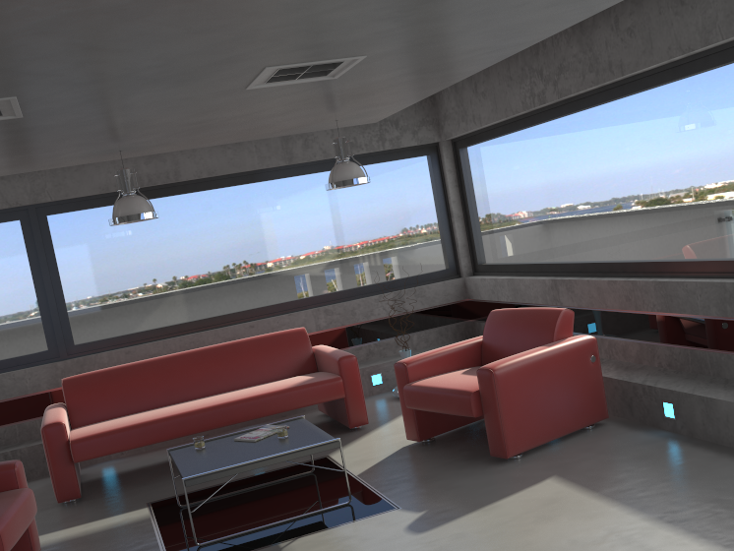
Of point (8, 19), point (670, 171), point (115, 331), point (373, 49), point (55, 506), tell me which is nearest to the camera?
point (8, 19)

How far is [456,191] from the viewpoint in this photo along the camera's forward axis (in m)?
9.52

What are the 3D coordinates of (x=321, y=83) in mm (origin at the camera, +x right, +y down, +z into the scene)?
(-279, -1174, 5387)

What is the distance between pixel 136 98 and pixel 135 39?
1323mm

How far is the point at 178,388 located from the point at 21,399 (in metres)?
1.62

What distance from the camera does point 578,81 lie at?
687 centimetres

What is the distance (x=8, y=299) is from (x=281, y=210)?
2780 mm

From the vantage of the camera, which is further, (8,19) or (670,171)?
(670,171)

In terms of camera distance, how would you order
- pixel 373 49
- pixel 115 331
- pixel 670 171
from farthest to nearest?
1. pixel 115 331
2. pixel 670 171
3. pixel 373 49

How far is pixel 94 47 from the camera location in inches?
139

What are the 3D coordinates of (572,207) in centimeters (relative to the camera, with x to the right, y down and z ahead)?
(179, -59, 761)

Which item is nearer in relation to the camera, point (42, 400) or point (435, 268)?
point (42, 400)

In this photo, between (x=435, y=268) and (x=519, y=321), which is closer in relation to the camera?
(x=519, y=321)

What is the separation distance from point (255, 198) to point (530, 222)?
2.79 metres

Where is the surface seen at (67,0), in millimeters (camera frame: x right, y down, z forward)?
(-970, -889, 2871)

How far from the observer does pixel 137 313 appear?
8605 mm

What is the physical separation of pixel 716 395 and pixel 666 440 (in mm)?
468

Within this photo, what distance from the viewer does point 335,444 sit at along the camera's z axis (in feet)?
18.1

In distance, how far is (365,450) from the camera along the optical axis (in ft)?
22.4

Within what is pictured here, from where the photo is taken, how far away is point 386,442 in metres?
6.94

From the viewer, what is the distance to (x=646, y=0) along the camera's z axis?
595 centimetres

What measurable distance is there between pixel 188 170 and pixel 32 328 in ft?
6.93

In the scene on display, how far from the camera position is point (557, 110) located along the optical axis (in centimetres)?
747
